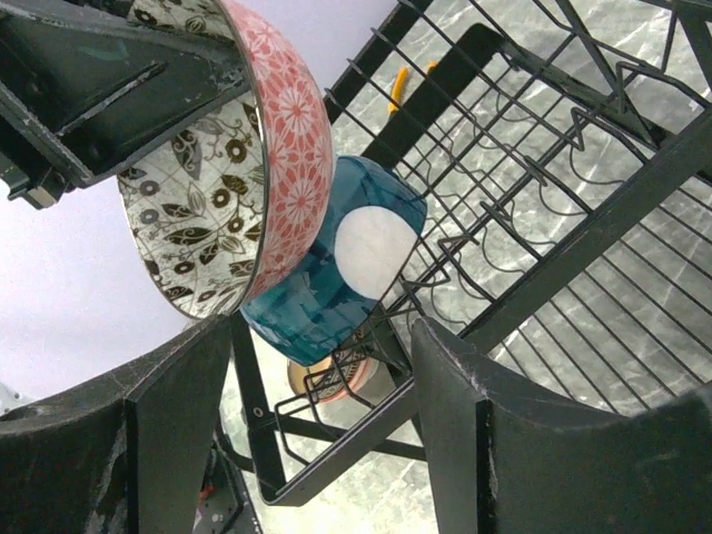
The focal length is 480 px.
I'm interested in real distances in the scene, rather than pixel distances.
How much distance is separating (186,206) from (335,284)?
7.3 centimetres

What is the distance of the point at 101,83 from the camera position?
0.548ft

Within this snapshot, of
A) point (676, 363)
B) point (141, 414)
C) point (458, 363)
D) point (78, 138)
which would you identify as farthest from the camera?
point (676, 363)

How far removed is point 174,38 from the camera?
0.534 ft

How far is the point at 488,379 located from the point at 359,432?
12.6cm

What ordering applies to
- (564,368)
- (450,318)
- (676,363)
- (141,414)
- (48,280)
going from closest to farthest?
(141,414)
(676,363)
(564,368)
(450,318)
(48,280)

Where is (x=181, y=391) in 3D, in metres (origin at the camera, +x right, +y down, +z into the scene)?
(-0.036, 0.026, 0.099)

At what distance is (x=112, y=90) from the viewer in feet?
0.56

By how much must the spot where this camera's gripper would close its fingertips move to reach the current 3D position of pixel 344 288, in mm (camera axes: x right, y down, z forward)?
(6, -8, 63)

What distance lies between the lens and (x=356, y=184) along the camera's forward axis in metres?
0.23

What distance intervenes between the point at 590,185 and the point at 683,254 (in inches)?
4.00

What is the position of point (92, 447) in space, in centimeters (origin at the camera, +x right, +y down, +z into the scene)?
(-3.5, 2.4, 6.3)

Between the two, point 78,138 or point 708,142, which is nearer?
point 708,142

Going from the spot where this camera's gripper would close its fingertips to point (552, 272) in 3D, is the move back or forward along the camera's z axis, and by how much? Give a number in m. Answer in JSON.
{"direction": "forward", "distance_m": 0.025}

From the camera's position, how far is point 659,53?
44.3 cm

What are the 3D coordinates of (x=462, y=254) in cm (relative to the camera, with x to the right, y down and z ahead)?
(11.1, -1.4, 51.4)

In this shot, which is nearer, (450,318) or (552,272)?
(552,272)

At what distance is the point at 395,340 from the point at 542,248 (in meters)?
0.17

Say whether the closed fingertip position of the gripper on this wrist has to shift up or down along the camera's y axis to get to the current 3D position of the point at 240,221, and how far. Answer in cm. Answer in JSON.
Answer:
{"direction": "up", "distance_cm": 3.7}

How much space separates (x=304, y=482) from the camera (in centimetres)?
21.8

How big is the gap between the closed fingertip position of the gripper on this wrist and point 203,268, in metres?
0.07

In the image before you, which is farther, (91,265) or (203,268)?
(91,265)

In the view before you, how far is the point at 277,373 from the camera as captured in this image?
0.66m

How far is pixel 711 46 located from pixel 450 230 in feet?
1.15

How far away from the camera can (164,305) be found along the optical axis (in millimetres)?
848

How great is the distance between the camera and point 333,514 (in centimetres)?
50.6

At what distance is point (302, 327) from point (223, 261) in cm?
5.0
